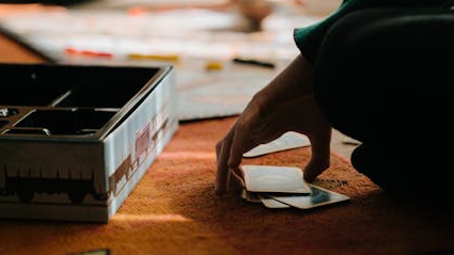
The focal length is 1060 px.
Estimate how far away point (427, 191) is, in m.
1.018
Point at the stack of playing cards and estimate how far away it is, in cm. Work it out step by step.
Pixel: (284, 188)
Edge pixels: (244, 179), (347, 200)
Apparent size = sqrt((347 - 244)**2 + (200 - 179)**2) = 105 px
Real size ~ 10.6 cm
Depth = focal length * real size / apparent size = 1060 * 10.6 / 105 = 107.0 cm
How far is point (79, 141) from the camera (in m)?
0.966
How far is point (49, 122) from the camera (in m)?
1.096
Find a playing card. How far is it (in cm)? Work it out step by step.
Pixel: (311, 198)
Edge pixels: (267, 195), (347, 196)
Apparent size = sqrt((347 - 267)**2 + (196 - 195)**2) = 80 px
Real size ~ 7.9 cm
Depth = focal length * real size / apparent size = 1060 * 7.9 / 80 = 104.7 cm
